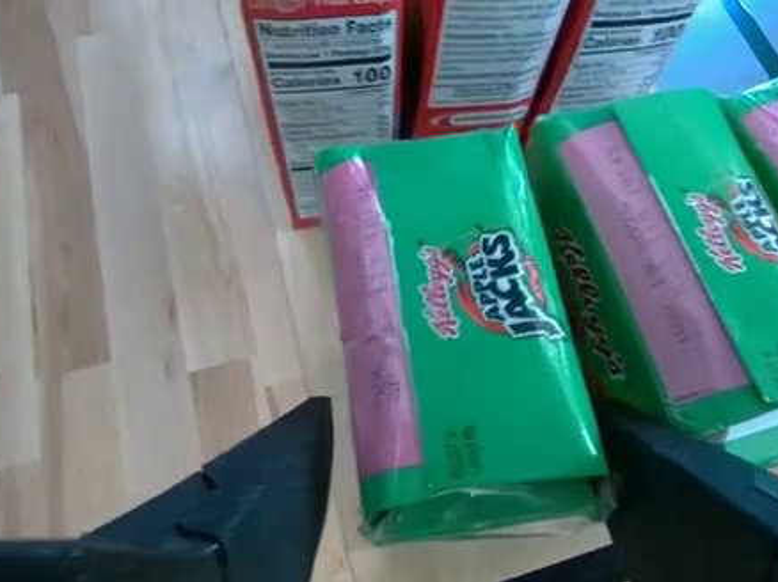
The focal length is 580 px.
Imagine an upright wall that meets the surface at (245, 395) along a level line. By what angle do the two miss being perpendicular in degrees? 0 deg.
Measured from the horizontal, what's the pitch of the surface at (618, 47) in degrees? 90 deg.
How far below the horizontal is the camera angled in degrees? 65 deg.
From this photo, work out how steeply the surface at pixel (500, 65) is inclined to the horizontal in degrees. 87 deg.
